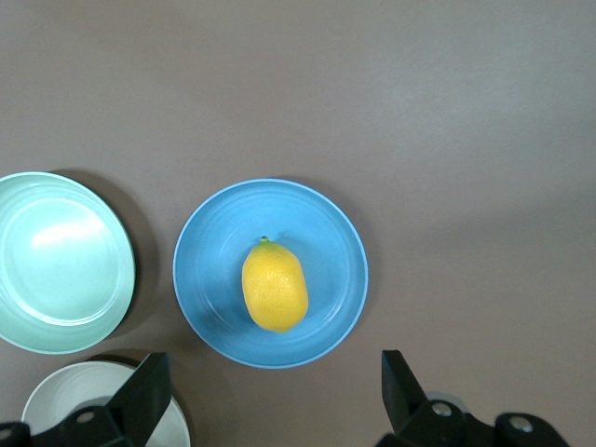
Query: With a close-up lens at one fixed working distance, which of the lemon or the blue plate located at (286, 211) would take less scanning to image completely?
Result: The lemon
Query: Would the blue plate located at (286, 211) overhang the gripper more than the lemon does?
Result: Yes
